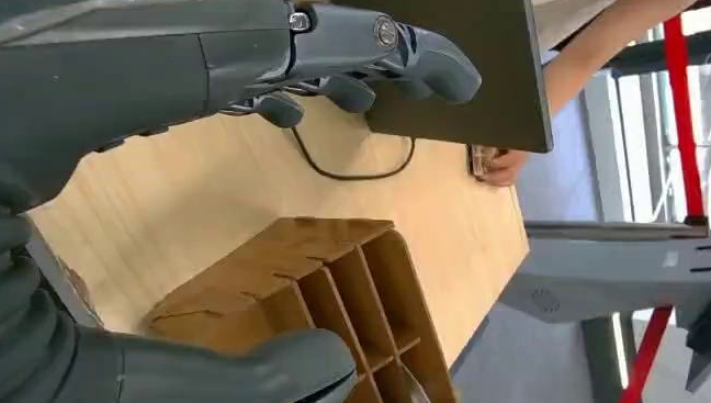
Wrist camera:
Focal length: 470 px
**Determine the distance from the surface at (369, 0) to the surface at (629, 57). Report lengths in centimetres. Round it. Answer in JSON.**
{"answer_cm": 264}

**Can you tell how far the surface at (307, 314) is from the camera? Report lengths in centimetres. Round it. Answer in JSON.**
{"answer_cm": 31}

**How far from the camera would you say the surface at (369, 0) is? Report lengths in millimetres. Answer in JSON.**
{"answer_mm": 380}

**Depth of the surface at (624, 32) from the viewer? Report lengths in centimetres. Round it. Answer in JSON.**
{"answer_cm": 70}

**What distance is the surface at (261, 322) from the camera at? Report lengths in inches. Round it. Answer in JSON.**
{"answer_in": 14}

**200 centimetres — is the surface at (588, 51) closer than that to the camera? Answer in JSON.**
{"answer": true}

